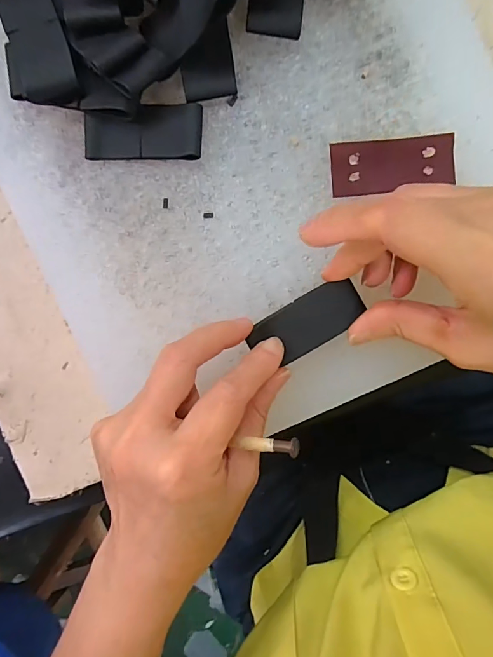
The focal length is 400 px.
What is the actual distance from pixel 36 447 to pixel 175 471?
0.470 ft

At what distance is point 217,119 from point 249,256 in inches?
2.87

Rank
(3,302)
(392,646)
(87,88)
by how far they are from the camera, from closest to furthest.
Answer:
1. (392,646)
2. (87,88)
3. (3,302)

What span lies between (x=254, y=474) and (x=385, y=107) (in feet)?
0.641

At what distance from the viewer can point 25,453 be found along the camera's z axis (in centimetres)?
25.1

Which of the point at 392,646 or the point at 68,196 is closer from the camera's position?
the point at 392,646

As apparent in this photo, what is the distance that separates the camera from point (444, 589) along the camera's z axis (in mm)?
193

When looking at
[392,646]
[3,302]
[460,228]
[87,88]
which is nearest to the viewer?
[460,228]

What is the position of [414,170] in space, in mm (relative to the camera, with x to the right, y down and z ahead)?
(85, -80, 203)

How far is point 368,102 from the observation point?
20.4cm

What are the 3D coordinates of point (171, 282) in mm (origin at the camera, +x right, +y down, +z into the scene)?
(-40, -25, 217)

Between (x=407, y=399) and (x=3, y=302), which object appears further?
(x=407, y=399)

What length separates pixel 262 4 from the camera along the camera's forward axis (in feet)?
0.637

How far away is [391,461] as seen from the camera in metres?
0.336

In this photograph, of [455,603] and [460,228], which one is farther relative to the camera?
[455,603]

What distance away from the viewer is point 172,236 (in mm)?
215

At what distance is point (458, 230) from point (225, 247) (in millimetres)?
114

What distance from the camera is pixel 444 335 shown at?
0.565 ft

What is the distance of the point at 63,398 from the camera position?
24.8cm

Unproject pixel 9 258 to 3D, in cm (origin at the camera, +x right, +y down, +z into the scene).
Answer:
(-14.4, -4.2, 24.4)

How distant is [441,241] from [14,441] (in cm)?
26.0

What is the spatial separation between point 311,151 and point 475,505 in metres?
0.216

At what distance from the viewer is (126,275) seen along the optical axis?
0.219 m
